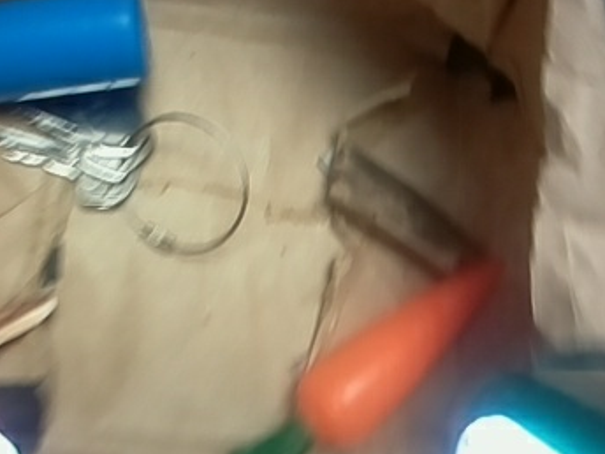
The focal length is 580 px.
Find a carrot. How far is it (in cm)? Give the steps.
Pixel: (354, 389)
Edge pixels: (342, 346), (391, 412)
Apparent size = √((391 − 342)² + (412 − 346)²) = 82 px
Physical size ≈ 2.8 cm
Depth = focal length × physical size ÷ apparent size = 580 × 2.8 ÷ 82 = 19.8 cm
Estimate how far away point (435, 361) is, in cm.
20.9
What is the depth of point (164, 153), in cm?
22.5
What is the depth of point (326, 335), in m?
0.219
